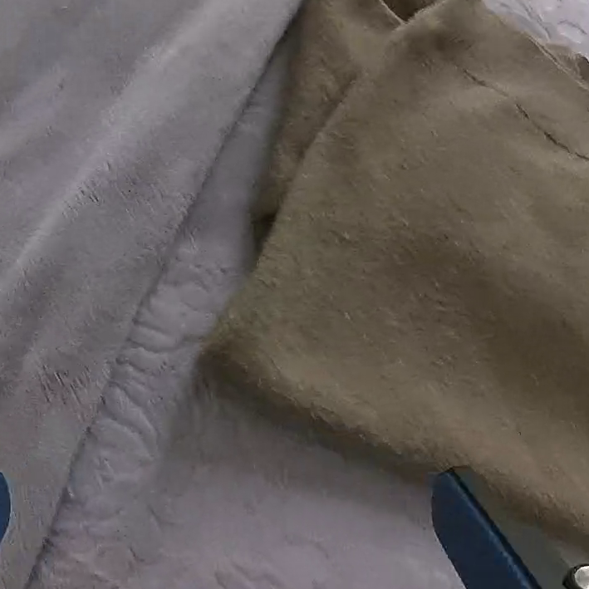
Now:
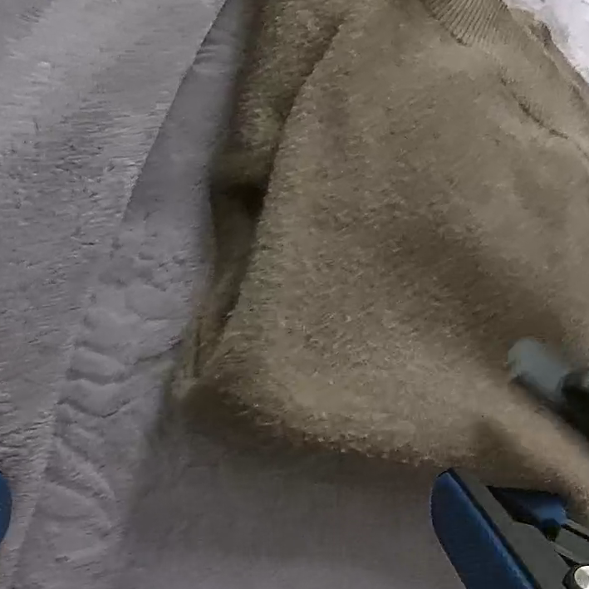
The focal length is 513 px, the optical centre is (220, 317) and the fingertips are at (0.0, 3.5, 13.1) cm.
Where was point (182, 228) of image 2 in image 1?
[227, 246]
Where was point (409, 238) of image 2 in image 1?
[412, 253]
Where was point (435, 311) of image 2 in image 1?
[439, 314]
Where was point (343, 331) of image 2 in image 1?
[340, 326]
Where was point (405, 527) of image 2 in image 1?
[411, 507]
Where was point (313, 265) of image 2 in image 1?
[313, 273]
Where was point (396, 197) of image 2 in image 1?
[401, 220]
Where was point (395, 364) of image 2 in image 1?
[391, 353]
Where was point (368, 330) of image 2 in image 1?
[366, 327]
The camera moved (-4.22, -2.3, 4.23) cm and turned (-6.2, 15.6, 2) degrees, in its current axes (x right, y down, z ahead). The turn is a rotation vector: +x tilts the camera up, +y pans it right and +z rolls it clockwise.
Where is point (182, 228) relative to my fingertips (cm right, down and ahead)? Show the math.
Match in image 1: (227, 246)
Lens distortion: small
With the camera's turn undone = (227, 246) rotated by (6.2, -15.6, -2) degrees = (79, 187)
Disparity in x = 79 - 182 = -103 px
Pixels from centre = 79 - 220 = -141 px
Depth = (focal length × move right - pixels from centre × move ahead) / disparity = (513 × (-4.22) - (-141) × 4.23) / (-103) = (-2164.86 - (-596.43)) / (-103) = -1568.43 / (-103) = 15.2 cm
Right of the camera = (x - centre x) × depth / focal length = (182 - 220) × 15.2 / 513 = -1.1 cm
Down from the camera = (y - centre y) × depth / focal length = (228 - 317) × 15.2 / 513 = -2.6 cm
From the fingertips = (right, down, depth) - fingertips = (-1.1, -2.6, 15.2) - (0.0, 3.5, 13.1) = (-1.1, -6.1, 2.1) cm
Between the fingers? no
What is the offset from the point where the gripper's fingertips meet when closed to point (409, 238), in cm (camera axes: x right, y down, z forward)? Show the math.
Match in image 1: (412, 253)
Lens distortion: small
With the camera's turn undone = (412, 253) rotated by (6.2, -15.6, -2) degrees = (263, 197)
Disparity in x = 263 - 409 = -146 px
Pixels from centre = 263 - 220 = 43 px
Depth = (focal length × move right - pixels from centre × move ahead) / disparity = (513 × (-4.22) - 43 × 4.23) / (-146) = (-2164.86 - 181.89) / (-146) = -2346.75 / (-146) = 16.1 cm
Right of the camera ≈ 6.3 cm
Down from the camera ≈ -2.6 cm
From the fingertips = (right, down, depth) - fingertips = (6.3, -2.6, 16.1) - (0.0, 3.5, 13.1) = (6.3, -6.1, 3.0) cm
Between the fingers? no
